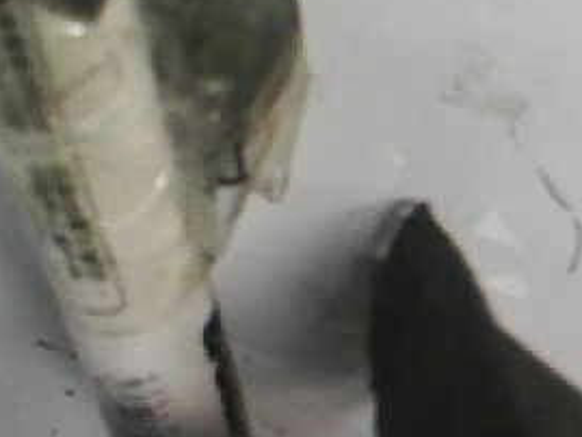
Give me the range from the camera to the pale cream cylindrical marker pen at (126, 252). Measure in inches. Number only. 4
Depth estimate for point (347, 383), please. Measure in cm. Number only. 14
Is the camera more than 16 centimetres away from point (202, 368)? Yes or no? No.
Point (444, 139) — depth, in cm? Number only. 11
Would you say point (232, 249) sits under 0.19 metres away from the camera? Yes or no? Yes.
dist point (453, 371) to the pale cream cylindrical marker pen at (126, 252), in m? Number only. 0.03
